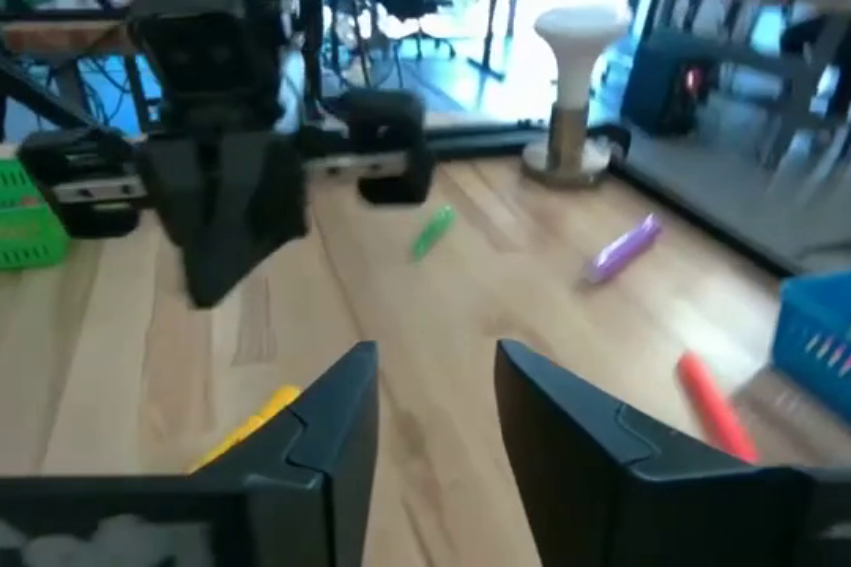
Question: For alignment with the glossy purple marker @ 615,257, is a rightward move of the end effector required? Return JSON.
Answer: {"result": true}

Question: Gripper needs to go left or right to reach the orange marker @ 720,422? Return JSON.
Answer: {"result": "right"}

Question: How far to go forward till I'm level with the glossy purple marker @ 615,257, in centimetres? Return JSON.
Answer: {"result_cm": 31}

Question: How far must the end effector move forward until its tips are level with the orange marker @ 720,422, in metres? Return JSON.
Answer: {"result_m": 0.15}

